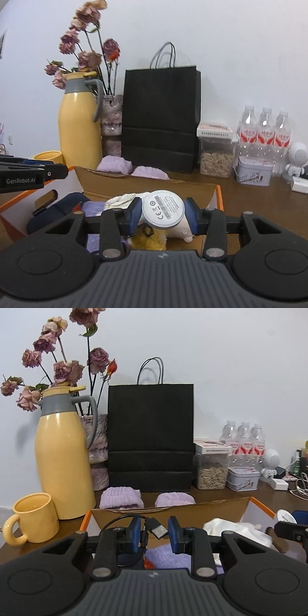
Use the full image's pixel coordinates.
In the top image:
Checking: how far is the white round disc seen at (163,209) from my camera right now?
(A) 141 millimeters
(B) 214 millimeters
(A) 141 millimeters
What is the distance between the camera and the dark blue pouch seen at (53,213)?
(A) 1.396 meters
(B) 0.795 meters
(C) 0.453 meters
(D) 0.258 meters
(D) 0.258 meters
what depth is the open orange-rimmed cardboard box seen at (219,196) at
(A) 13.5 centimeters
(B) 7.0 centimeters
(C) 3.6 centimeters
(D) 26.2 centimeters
(D) 26.2 centimeters
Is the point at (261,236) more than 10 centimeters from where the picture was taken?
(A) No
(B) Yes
(A) No
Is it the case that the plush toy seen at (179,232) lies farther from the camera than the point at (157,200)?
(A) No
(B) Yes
(B) Yes
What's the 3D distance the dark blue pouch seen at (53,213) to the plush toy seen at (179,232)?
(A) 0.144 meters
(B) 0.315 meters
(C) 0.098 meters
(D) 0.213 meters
(D) 0.213 meters
